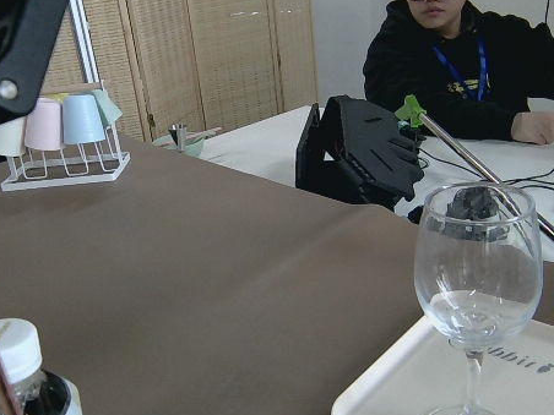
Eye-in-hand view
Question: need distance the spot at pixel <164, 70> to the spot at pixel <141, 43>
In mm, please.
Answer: Approximately 163 millimeters.

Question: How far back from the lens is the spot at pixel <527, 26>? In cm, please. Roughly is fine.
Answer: Approximately 161 centimeters.

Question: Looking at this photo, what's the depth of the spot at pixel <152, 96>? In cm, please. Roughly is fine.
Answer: Approximately 192 centimeters.

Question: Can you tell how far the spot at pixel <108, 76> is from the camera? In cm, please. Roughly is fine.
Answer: Approximately 179 centimeters.

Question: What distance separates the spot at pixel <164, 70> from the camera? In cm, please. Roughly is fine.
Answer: Approximately 199 centimeters.

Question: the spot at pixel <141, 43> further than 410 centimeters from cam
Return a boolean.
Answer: False

